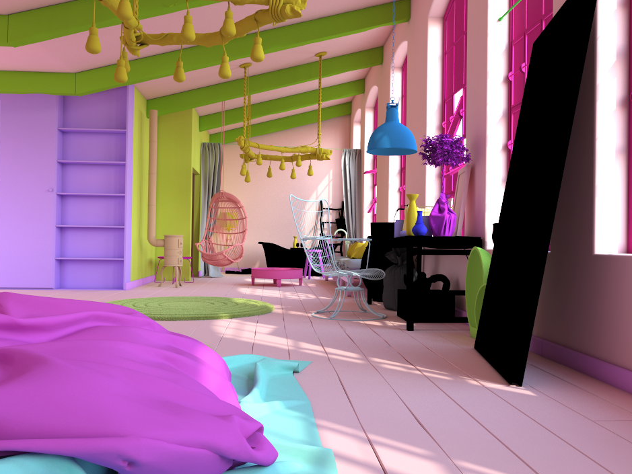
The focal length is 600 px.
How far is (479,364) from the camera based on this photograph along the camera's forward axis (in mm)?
3722

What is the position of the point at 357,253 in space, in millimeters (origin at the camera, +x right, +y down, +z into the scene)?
(667, 269, 9551)

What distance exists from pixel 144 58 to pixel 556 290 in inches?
244

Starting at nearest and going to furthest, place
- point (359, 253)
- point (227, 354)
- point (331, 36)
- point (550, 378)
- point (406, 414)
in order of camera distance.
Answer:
point (406, 414) → point (550, 378) → point (227, 354) → point (331, 36) → point (359, 253)

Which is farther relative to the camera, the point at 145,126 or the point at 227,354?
the point at 145,126

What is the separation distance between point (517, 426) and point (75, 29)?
18.1ft

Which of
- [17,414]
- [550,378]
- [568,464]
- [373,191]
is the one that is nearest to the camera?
[17,414]

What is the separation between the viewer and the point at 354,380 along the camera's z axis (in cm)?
323

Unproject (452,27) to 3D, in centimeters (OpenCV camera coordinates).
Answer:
(160, -246, 699)

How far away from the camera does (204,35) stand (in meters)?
4.85

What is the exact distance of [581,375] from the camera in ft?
11.3

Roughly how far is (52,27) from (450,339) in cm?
479

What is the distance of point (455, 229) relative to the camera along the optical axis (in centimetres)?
561

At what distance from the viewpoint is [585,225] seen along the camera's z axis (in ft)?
11.6

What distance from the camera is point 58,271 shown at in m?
8.74

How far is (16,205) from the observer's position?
8.54 metres

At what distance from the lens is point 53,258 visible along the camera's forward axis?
8.59 meters

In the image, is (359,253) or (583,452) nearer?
(583,452)

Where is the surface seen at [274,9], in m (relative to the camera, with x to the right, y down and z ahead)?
(-0.28, -1.56, 4.08)

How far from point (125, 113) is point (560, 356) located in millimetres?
7254

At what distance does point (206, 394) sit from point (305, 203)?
12395 millimetres

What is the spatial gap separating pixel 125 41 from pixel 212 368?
3510 mm
